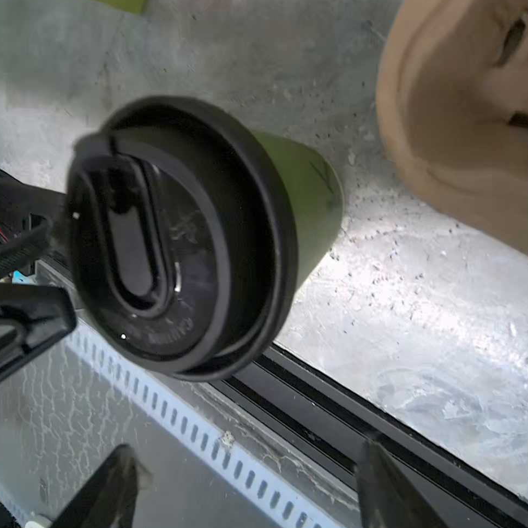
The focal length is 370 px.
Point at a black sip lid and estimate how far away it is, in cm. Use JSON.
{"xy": [181, 250], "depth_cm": 10.4}
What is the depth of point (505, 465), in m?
0.188
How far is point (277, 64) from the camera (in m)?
0.200
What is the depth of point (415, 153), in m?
0.112
